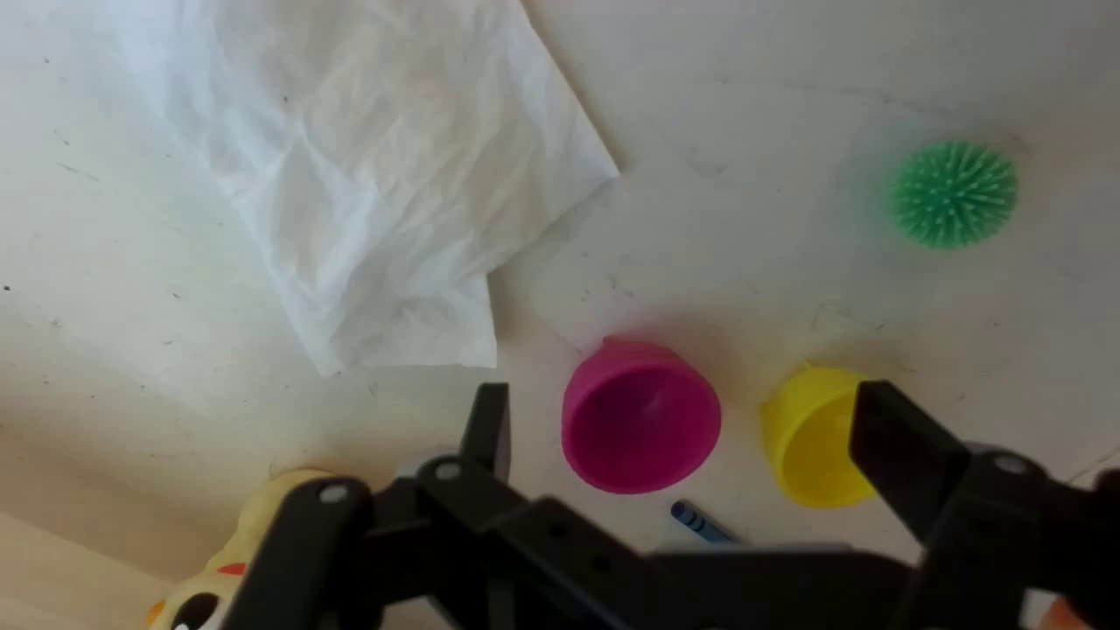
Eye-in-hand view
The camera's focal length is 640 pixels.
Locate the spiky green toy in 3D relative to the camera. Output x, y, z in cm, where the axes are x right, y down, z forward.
(13.2, -4.3, 21.8)

